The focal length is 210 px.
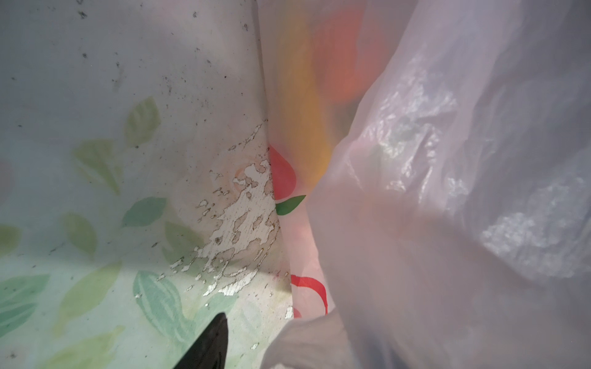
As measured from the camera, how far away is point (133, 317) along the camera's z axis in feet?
0.46

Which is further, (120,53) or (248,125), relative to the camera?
(248,125)

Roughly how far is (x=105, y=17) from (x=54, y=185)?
0.10m

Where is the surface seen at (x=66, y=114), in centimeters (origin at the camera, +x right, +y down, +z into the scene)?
(-12.3, -4.6, 11.5)

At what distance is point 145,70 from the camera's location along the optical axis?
133 millimetres

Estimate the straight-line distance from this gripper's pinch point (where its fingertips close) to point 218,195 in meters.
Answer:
0.10

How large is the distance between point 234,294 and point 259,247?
1.62 inches

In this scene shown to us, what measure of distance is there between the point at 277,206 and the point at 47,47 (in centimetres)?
16.4

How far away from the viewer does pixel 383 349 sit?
0.221 feet

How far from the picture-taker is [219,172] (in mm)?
162

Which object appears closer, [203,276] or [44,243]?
[44,243]

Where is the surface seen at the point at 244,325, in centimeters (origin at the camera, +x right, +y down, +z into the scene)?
(-3.8, 10.1, 18.3)

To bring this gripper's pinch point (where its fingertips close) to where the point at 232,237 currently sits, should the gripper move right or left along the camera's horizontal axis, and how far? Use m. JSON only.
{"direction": "left", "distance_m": 0.045}

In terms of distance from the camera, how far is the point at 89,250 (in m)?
0.12

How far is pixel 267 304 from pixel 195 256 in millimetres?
81

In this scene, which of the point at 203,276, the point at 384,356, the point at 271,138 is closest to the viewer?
the point at 384,356

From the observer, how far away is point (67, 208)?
11.8 cm

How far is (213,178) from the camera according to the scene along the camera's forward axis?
16.0cm

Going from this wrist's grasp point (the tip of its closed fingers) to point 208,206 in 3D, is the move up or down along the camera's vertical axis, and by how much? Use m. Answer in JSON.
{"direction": "up", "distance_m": 0.047}

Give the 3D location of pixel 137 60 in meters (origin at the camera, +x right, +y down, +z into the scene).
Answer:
(-0.095, -0.084, 0.130)

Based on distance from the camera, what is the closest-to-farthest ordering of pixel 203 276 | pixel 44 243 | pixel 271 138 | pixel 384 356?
pixel 384 356, pixel 44 243, pixel 203 276, pixel 271 138

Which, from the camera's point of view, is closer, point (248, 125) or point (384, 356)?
point (384, 356)

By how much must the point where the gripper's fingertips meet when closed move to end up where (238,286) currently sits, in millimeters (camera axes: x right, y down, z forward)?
(-41, 17, 83)

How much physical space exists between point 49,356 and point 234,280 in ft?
0.36

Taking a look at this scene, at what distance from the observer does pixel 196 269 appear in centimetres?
15.9

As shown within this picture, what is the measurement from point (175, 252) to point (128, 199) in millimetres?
45

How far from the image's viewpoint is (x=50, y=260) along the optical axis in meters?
0.12
